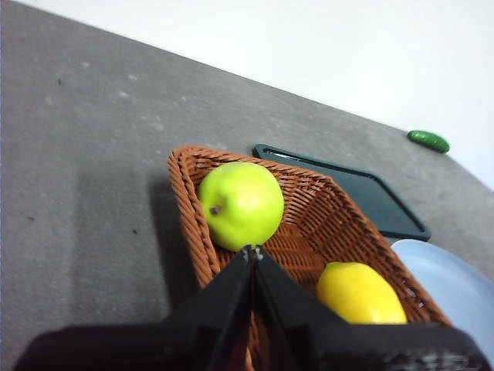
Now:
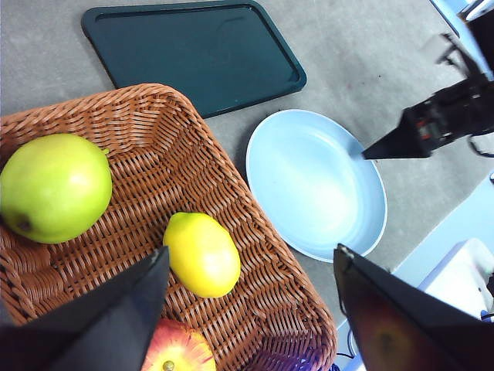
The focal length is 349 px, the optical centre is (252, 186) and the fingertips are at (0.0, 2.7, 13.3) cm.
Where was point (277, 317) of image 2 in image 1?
out of view
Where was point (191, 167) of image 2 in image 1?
[339, 244]
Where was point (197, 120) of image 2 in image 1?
[351, 203]
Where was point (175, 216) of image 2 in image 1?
[333, 265]
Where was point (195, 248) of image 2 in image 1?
[361, 285]
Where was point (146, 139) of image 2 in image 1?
[296, 218]
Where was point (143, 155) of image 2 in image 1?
[291, 230]
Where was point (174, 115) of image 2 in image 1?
[327, 199]
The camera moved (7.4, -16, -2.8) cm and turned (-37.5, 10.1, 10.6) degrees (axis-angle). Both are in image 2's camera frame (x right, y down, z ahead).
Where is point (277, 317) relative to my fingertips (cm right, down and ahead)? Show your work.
Same point in image 1: out of view, so can't triangulate
Depth ≈ 32.3 cm
Right of the camera = (x - centre x) * depth / focal length = (277 - 252) * 32.3 / 349 = 2.3 cm
Down from the camera = (y - centre y) * depth / focal length = (317 - 186) * 32.3 / 349 = 12.1 cm
Offset = (right, down, depth) - fingertips = (2.3, 12.1, 32.3) - (0.0, 2.7, 13.3) = (2.3, 9.4, 19.0) cm
If I closed now, would that point be between the fingertips? no
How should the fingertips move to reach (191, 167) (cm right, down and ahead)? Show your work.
Same point in image 1: (339, 244)
Lens distortion: small
Corrected for the turn = (339, 244) rotated by (37.5, -10.1, -10.6) degrees = (267, -11)
Shift in y = -11 - 167 = -178 px
Pixels from centre = -11 - 186 = -197 px
Depth = (focal length * move down - pixels from centre * move ahead) / shift = (349 * (-16) - (-197) * (-2.8)) / (-178) = (-5584 - 551.6) / (-178) = -6135.6 / (-178) = 34.5 cm
Right of the camera = (x - centre x) * depth / focal length = (191 - 252) * 34.5 / 349 = -6.0 cm
Down from the camera = (y - centre y) * depth / focal length = (167 - 186) * 34.5 / 349 = -1.9 cm
Offset = (right, down, depth) - fingertips = (-6.0, -1.9, 34.5) - (0.0, 2.7, 13.3) = (-6.0, -4.6, 21.2) cm
If I closed now, would that point be between the fingertips? no
